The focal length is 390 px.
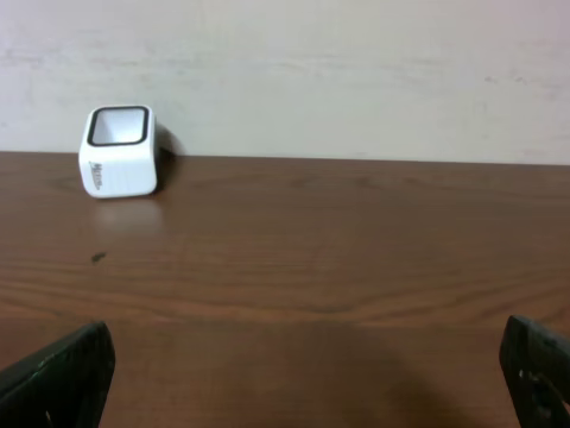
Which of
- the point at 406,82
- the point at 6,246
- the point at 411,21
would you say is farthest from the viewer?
the point at 406,82

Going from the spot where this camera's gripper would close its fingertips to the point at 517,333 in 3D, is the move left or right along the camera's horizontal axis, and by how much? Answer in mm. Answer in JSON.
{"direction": "right", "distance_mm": 50}

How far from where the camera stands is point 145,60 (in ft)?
1.804

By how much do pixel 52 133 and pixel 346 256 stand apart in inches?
20.07

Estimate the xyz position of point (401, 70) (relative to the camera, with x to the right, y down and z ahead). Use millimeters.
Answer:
(167, -203, 538)

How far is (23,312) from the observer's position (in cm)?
33.2

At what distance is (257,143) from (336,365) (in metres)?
0.401

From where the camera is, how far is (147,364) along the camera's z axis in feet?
0.938

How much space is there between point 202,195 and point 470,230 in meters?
0.331

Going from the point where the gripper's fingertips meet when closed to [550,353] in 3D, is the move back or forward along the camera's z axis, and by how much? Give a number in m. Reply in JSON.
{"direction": "back", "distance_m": 0.021}

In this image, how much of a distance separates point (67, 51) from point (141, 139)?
0.195m

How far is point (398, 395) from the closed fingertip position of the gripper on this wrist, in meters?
0.201

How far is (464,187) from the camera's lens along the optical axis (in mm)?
526

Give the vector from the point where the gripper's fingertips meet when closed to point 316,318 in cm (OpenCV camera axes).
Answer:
(2.3, 5.2, 22.7)

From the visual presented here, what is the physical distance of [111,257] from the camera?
1.297 feet

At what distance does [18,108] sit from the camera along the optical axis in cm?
59.8

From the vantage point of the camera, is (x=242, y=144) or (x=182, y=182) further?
(x=242, y=144)

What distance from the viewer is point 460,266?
376 mm

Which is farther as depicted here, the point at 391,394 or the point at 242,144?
the point at 242,144

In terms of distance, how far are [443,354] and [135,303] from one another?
10.09 inches

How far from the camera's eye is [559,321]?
31.3cm

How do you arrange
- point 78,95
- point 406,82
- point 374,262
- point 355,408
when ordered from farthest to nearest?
point 78,95, point 406,82, point 374,262, point 355,408

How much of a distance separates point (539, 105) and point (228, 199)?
1.554 ft

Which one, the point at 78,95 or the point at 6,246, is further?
the point at 78,95

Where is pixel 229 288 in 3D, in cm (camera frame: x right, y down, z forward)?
(-5.0, 6.8, 35.5)

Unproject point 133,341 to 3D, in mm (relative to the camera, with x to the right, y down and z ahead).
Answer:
(-117, 99, 303)

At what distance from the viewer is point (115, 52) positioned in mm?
548
